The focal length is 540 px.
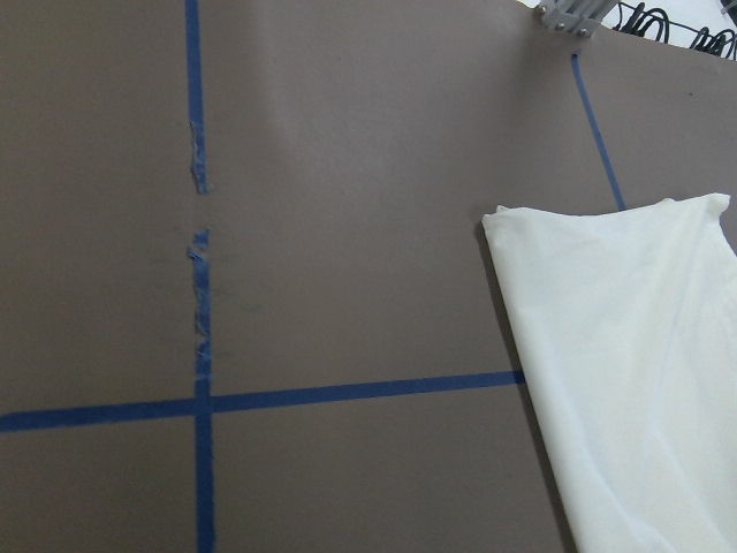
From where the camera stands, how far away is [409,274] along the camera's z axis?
1.279 ft

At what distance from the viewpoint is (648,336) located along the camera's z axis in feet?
1.652

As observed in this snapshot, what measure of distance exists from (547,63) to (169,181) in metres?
0.416

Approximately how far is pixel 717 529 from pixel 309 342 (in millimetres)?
378

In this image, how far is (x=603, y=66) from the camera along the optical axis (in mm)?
608

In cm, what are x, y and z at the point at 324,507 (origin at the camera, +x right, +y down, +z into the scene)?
(-2.6, 13.4, 31.6)

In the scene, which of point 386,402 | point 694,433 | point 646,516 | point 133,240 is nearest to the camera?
point 133,240

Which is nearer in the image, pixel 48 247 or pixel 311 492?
pixel 48 247

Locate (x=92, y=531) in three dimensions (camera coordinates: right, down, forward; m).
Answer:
(-0.133, 0.121, 0.256)

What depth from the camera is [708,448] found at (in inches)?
18.56

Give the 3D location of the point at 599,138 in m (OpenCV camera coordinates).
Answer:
(0.243, -0.149, 0.565)

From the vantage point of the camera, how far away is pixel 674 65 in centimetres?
69.5

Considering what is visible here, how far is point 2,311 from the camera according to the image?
0.261m

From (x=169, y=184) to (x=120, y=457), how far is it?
15.5cm

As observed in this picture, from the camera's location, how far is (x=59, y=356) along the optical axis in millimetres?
269

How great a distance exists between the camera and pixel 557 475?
404 millimetres

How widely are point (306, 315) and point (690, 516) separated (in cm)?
35.9

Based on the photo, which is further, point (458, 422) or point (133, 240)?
point (458, 422)

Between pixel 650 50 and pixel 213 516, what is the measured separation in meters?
0.717

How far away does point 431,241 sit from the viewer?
16.11 inches

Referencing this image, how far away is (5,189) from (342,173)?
0.203m

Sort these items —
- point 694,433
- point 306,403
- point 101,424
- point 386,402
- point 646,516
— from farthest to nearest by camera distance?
point 694,433 → point 646,516 → point 386,402 → point 306,403 → point 101,424

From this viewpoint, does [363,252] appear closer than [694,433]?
Yes
